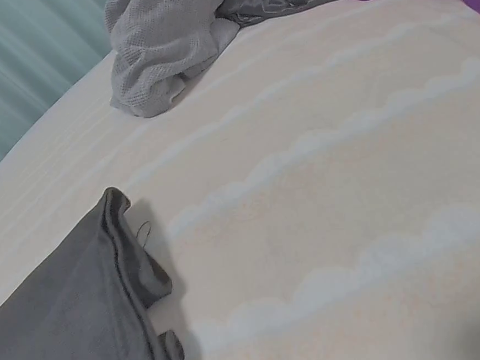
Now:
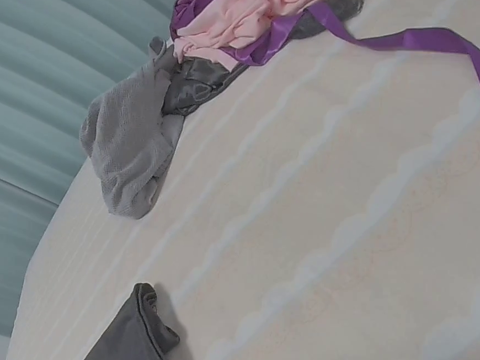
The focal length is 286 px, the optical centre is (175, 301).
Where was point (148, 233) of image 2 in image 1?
[160, 133]
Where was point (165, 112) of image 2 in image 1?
[219, 14]
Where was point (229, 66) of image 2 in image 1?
out of view
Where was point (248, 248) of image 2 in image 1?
[339, 169]
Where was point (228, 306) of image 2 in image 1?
[292, 243]
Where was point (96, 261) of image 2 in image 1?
[76, 162]
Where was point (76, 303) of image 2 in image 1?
[36, 208]
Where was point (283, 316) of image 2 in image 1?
[403, 283]
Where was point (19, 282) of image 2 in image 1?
out of view
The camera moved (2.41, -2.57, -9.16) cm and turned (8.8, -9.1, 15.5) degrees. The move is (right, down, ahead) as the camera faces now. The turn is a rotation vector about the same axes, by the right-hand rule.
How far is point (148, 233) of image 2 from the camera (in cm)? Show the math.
Match in image 1: (160, 133)
Lens distortion: too large to triangulate
Estimated depth ≈ 34.9 cm
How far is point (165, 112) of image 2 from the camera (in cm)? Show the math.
Match in image 1: (219, 14)
Lens distortion: too large to triangulate
Estimated depth ≈ 39.0 cm
